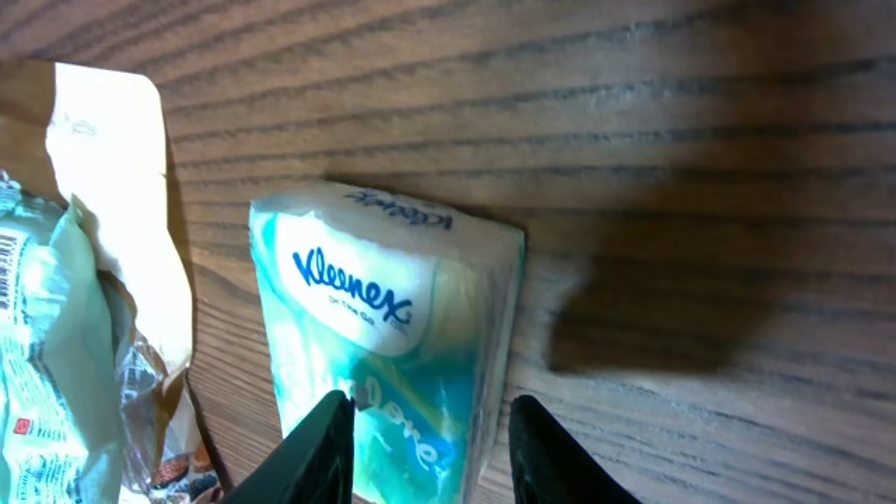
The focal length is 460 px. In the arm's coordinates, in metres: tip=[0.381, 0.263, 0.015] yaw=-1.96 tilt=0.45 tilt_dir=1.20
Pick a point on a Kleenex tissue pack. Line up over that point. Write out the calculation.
Kleenex tissue pack: at (389, 273)
Where the gripper would land: (442, 416)
Offset right in the image ~ -0.008 m
Offset up in the image ~ 0.035 m
Image right, in the arm's axes = (cos(yaw), sin(yaw)) = (cos(-1.96), sin(-1.96)) = (-0.379, -0.925)
Image up, in the arm's axes = (-sin(yaw), cos(yaw)) = (0.925, -0.379)
Move = offset right * image right + offset up * image up = -0.008 * (-0.379, -0.925) + 0.035 * (0.925, -0.379) = (0.035, -0.006) m
New position = tip + move = (0.381, 0.263) + (0.035, -0.006) = (0.416, 0.257) m
Distance to move = sqrt(0.035**2 + (-0.006)**2) = 0.036 m
Lined up to begin with (within 0.02 m)? 0.036 >= 0.02, so no
